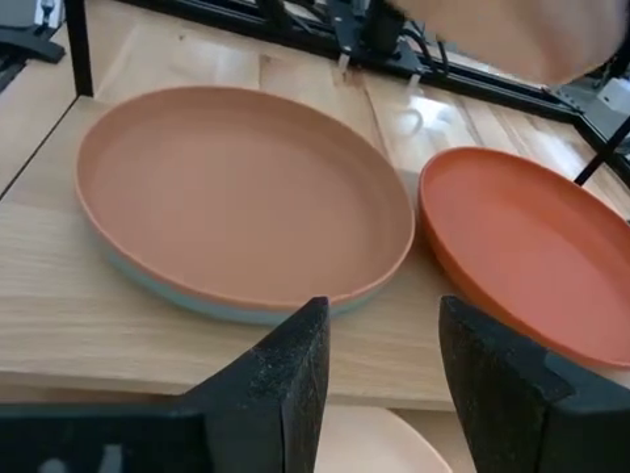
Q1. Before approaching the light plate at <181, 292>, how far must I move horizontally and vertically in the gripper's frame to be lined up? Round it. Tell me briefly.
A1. You'd move 8 cm left and 3 cm down.

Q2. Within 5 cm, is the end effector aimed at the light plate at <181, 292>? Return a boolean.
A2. false

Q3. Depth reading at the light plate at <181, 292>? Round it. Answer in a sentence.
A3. From where the picture was taken, the light plate at <181, 292> is about 18 cm away.

